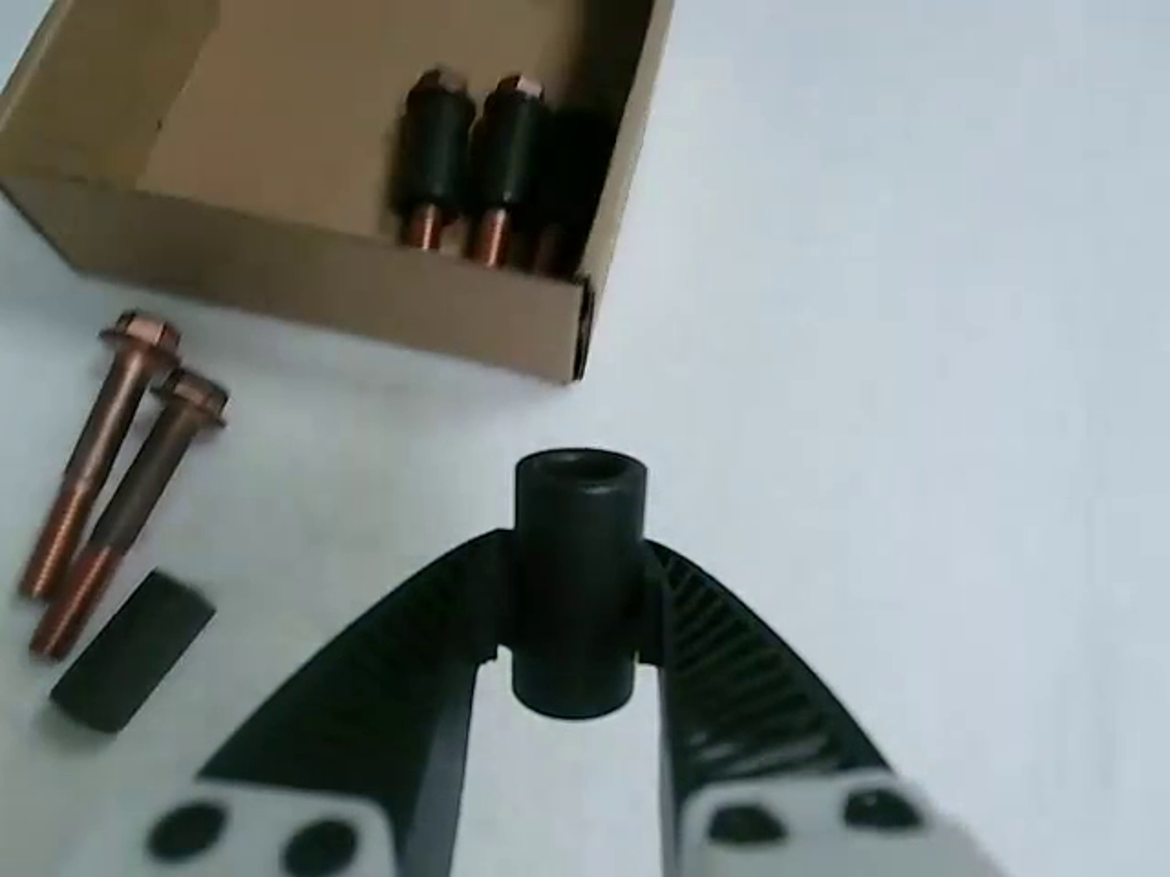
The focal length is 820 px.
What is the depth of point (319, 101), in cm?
27.4
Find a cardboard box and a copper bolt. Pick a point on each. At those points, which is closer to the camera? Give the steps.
Cardboard box: at (196, 147), depth ≈ 26.4 cm
Copper bolt: at (192, 401), depth ≈ 22.0 cm
Compare the depths: 22.0 < 26.4
Closer: copper bolt
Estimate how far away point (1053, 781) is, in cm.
21.2
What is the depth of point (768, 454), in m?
0.243
